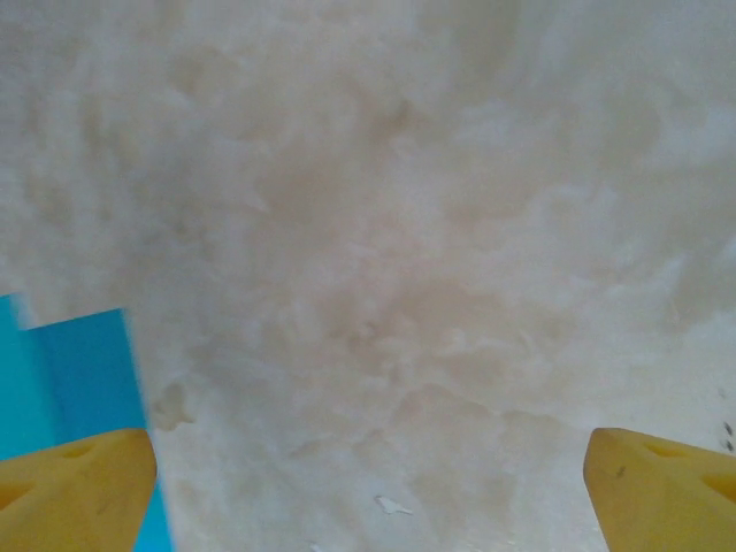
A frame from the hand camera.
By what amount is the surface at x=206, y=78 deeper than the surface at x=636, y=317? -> Subtracting the depth of the surface at x=636, y=317 from that of the surface at x=206, y=78 gives 114mm.
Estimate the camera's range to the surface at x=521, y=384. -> The picture puts the surface at x=521, y=384 at a depth of 149mm.
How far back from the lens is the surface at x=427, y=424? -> From the viewpoint of this photo, the surface at x=427, y=424 is 171mm away.
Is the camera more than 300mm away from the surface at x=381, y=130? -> No.
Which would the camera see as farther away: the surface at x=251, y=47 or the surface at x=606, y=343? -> When the surface at x=251, y=47 and the surface at x=606, y=343 are compared by camera distance, the farther is the surface at x=251, y=47.
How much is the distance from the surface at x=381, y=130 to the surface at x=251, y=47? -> The vector from the surface at x=381, y=130 to the surface at x=251, y=47 has a length of 94mm.
